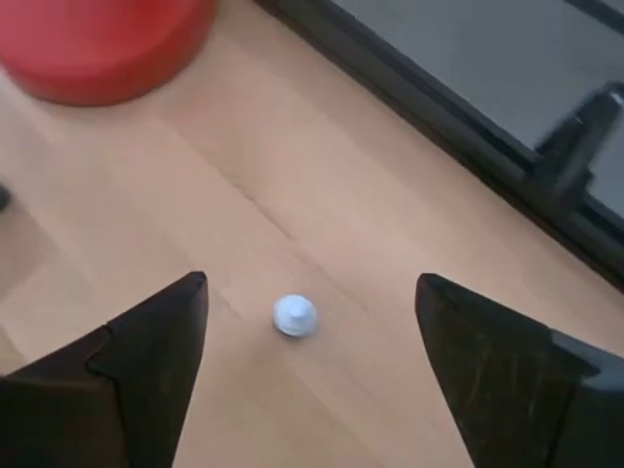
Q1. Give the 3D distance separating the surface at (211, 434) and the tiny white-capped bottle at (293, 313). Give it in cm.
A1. 7.2 centimetres

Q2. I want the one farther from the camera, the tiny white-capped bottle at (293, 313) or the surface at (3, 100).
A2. the surface at (3, 100)

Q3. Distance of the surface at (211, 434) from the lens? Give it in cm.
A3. 19.8 centimetres

